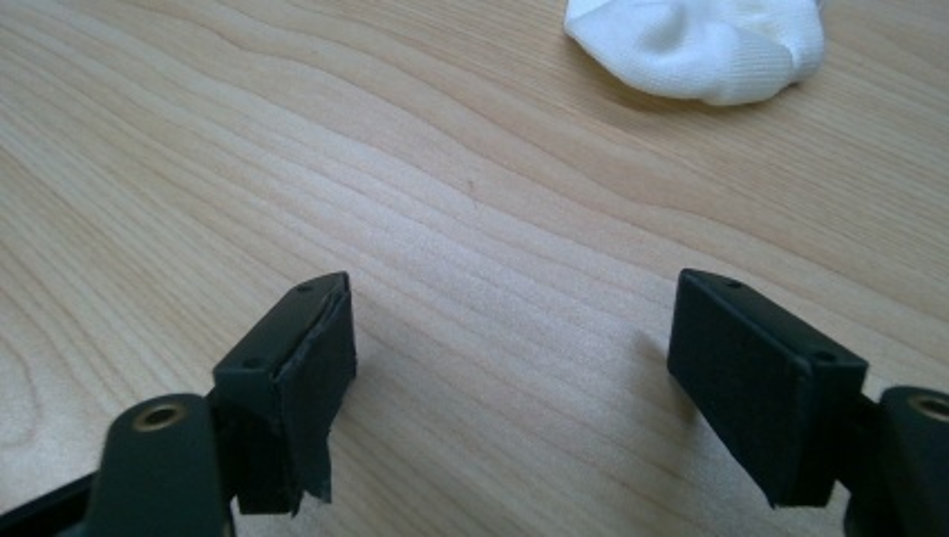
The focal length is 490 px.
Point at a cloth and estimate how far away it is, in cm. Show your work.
Position in the image: (717, 50)
Opposite edges: (589, 52), (822, 52)
Span in pixels = 822 - 589 = 233 px
Physical span: about 6.8 cm
Depth = focal length * physical span / span in pixels = 490 * 6.8 / 233 = 14.3 cm
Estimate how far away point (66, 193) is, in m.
0.131
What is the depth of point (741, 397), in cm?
7.3
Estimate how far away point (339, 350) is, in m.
0.081
